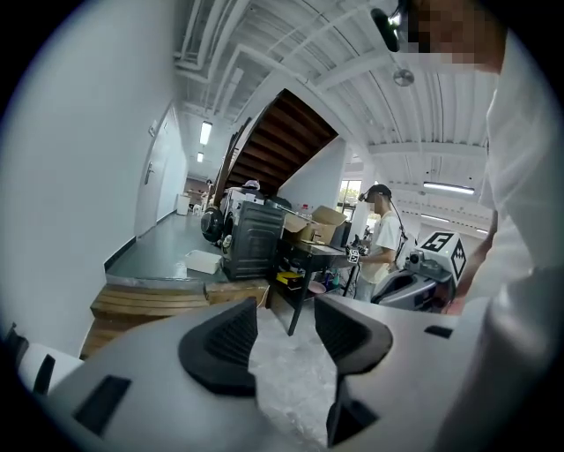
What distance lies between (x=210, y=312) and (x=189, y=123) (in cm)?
417.3

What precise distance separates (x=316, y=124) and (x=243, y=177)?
5.966ft

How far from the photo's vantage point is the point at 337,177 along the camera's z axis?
2.040m

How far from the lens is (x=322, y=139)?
213.1 centimetres

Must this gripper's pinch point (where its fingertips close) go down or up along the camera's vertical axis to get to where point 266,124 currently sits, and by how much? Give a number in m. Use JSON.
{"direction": "up", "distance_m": 1.688}

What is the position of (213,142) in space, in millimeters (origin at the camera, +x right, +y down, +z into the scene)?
(-2049, -2562, 3327)

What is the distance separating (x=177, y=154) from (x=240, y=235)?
3330mm

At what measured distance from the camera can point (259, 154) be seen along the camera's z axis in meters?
2.280

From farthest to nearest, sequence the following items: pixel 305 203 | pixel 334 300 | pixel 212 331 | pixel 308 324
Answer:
pixel 305 203 > pixel 308 324 > pixel 334 300 > pixel 212 331

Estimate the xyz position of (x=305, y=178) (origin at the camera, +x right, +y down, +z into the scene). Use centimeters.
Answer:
(46.3, -99.2, 256.0)

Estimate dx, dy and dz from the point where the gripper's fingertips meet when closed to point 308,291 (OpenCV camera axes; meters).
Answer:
(0.270, 0.612, 1.191)

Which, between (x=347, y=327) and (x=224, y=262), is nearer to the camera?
(x=347, y=327)

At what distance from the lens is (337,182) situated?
204.1 centimetres

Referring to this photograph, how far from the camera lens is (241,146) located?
6.991 ft

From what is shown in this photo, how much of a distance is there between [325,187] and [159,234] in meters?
3.066

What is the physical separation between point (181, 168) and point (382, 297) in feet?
17.194

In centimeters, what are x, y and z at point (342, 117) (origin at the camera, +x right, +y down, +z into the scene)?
(83.9, -154.3, 145.4)

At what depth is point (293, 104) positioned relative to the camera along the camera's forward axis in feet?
4.845

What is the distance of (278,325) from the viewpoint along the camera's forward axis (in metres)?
1.181

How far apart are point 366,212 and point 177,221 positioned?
461.8 cm

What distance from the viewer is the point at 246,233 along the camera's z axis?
1.264 meters

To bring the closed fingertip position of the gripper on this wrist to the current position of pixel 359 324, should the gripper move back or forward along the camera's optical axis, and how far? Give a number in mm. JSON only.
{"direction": "back", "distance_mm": 54}

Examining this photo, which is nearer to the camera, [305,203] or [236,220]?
[236,220]

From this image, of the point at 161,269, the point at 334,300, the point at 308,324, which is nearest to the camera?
the point at 334,300

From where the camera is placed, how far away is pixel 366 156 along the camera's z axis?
6.926 ft

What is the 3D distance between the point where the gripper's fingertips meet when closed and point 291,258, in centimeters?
107.3

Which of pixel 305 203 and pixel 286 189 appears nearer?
pixel 305 203
